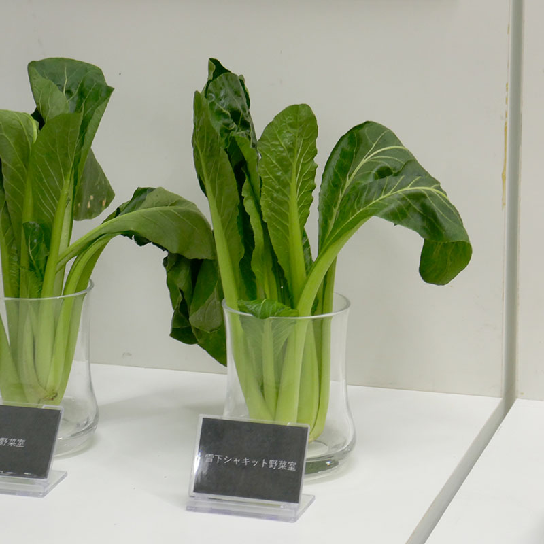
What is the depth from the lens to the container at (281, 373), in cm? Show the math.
Edge pixels: (334, 293), (334, 468)
True size across the line of sight ≈ 10.5 cm
Size in pixels = 468 - 293 = 175 px
Focal length ≈ 2400 px
Distance from the camera = focal length * true size / size in pixels = 2400 * 10.5 / 175 = 144.0 cm
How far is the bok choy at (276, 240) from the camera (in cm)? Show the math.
Edge pixels: (164, 259), (470, 259)
True size across the line of sight ≈ 18.2 cm
Size in pixels = 470 - 164 = 306 px
Distance from the camera = focal length * true size / size in pixels = 2400 * 18.2 / 306 = 142.7 cm
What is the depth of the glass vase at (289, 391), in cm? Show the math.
Edge pixels: (334, 294), (334, 468)
True size across the line of sight ≈ 10.5 cm
Size in pixels = 468 - 294 = 174 px
Distance from the camera = focal length * true size / size in pixels = 2400 * 10.5 / 174 = 144.8 cm
